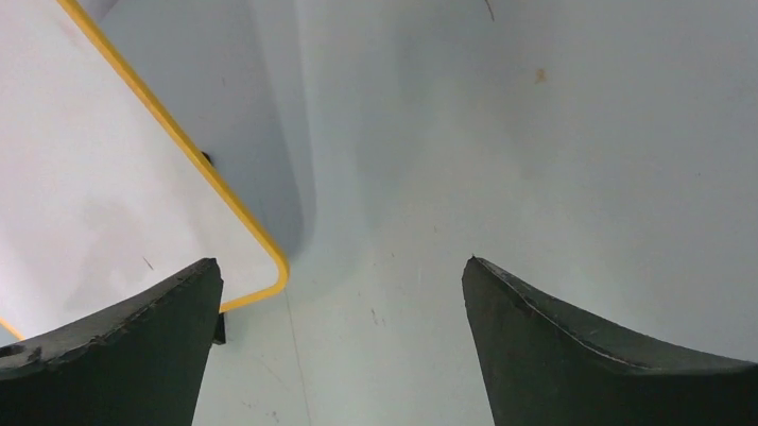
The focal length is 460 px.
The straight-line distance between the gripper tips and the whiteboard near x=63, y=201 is 10.3 inches.
